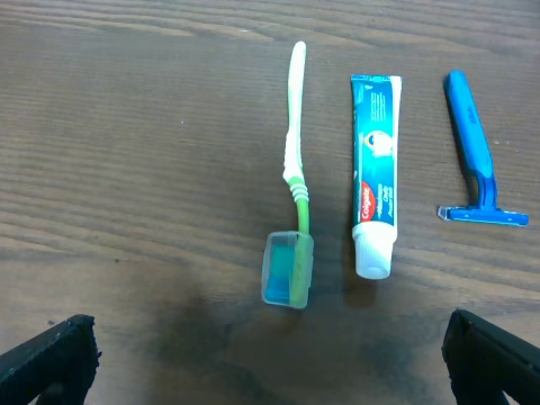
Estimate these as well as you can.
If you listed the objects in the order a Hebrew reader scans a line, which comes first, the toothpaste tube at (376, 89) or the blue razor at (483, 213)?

the blue razor

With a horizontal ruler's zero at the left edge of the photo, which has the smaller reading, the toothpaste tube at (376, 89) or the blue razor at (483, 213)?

the toothpaste tube

